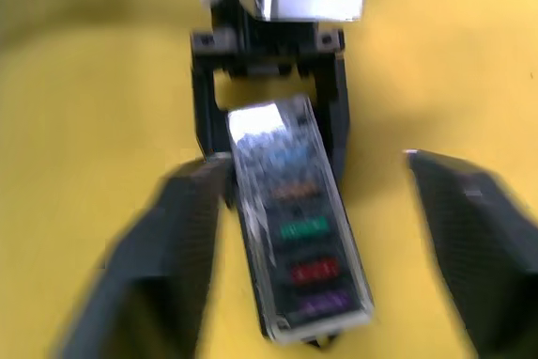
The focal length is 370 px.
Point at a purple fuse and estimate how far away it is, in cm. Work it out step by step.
Pixel: (330, 302)
Endpoints: (302, 308), (348, 298)
Span in pixels = sqrt((348 - 302)^2 + (308 - 298)^2) = 47 px
Real span ≈ 1.7 cm
Depth = focal length * real span / span in pixels = 370 * 1.7 / 47 = 13.4 cm
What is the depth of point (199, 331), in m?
0.077
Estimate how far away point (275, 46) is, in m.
0.178
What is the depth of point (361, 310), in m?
0.132
